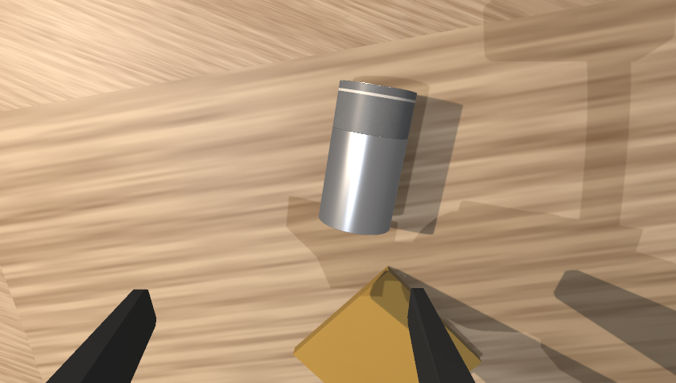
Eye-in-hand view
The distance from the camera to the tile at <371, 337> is eight inches.
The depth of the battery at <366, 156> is six inches.
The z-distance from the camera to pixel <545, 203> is eight inches.
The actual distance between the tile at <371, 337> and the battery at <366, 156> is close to four inches.
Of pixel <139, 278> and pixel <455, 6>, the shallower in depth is pixel <455, 6>.
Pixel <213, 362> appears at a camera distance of nine inches.
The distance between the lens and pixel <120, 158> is eight inches.
